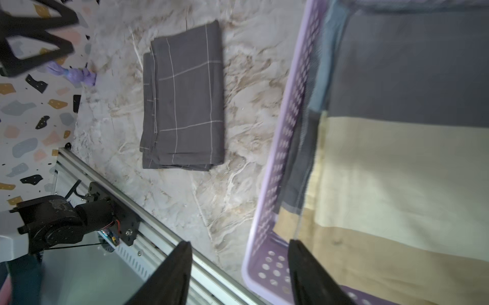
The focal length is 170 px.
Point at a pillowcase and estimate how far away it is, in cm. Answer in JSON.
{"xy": [185, 100], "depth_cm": 32.9}
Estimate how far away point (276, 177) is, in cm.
21.5
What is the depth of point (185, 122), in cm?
32.8
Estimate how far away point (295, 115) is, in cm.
21.1
